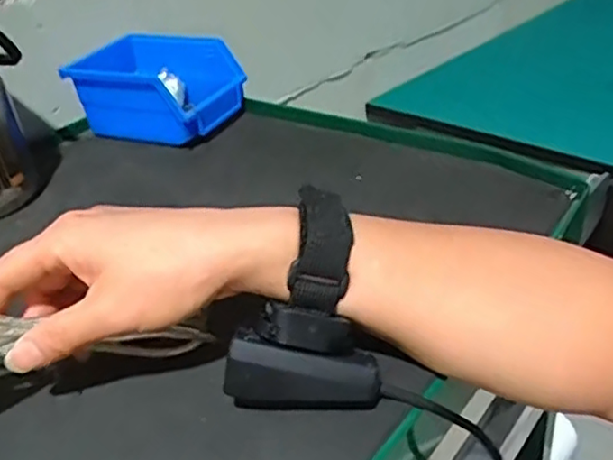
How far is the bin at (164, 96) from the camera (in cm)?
63.6
